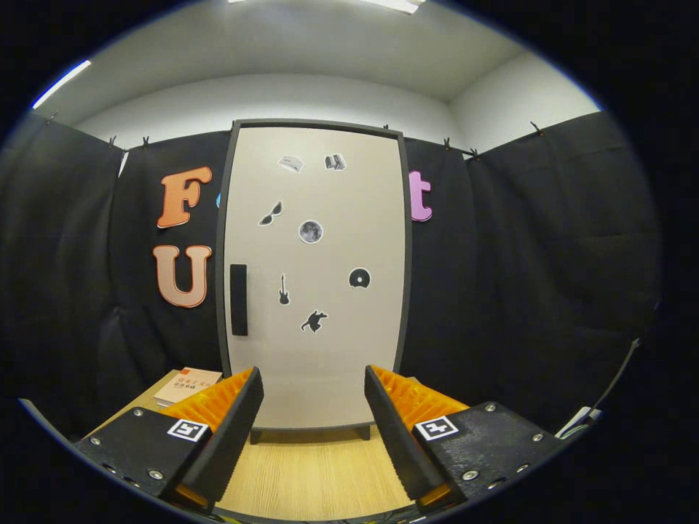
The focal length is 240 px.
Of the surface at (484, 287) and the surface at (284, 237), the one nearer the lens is the surface at (284, 237).
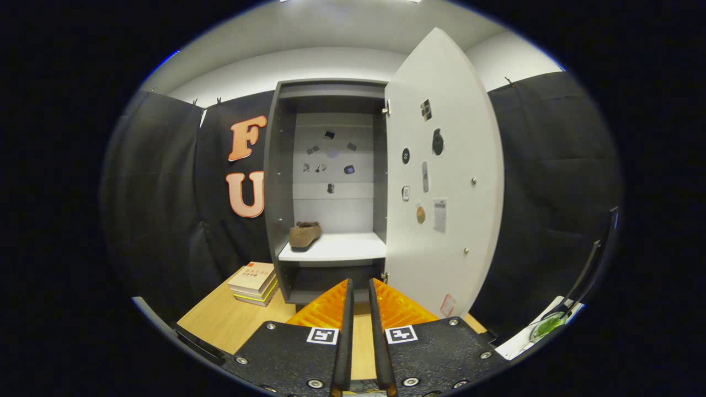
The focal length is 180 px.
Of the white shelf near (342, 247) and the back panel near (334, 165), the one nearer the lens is the white shelf.
